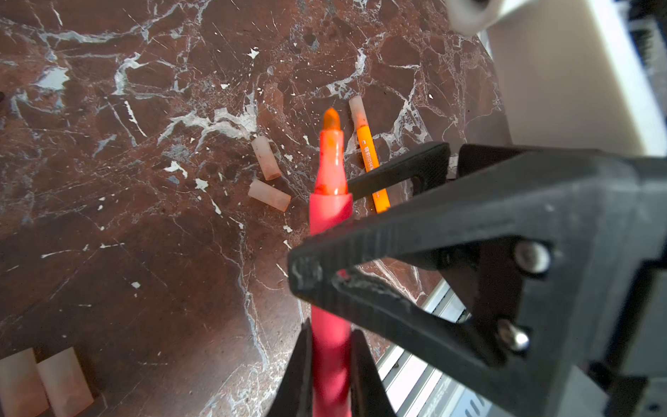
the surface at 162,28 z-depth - 22 cm
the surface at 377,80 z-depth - 31 cm
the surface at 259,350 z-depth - 19 cm
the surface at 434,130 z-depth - 33 cm
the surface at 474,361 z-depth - 7 cm
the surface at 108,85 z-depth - 19 cm
